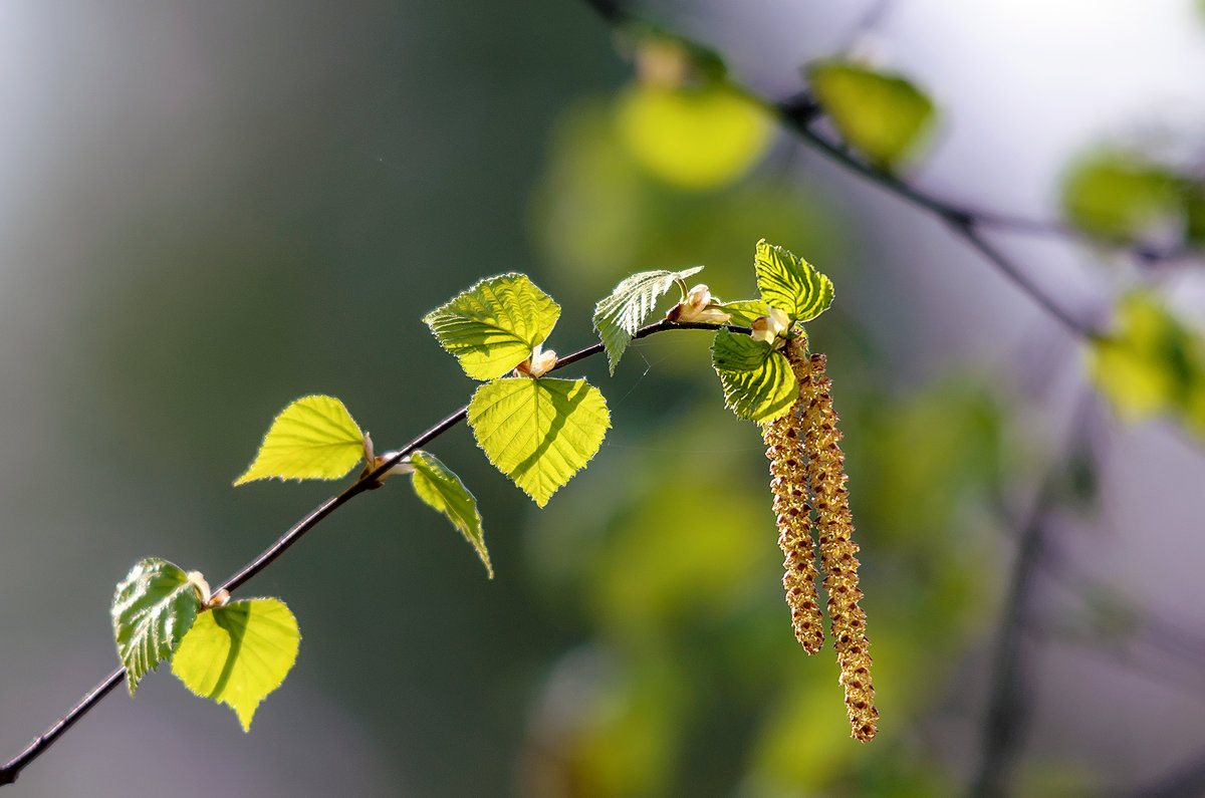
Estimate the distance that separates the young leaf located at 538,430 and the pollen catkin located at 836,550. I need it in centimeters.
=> Around 4.4 cm.
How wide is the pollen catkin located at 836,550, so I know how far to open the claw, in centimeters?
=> 0.4 cm
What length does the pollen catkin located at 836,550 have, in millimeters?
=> close to 50 mm
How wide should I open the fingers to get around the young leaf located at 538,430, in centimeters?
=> Maybe 1.9 cm.
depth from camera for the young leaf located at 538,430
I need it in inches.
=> Maybe 7.3 in.
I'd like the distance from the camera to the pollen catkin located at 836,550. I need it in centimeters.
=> Close to 17.2 cm.
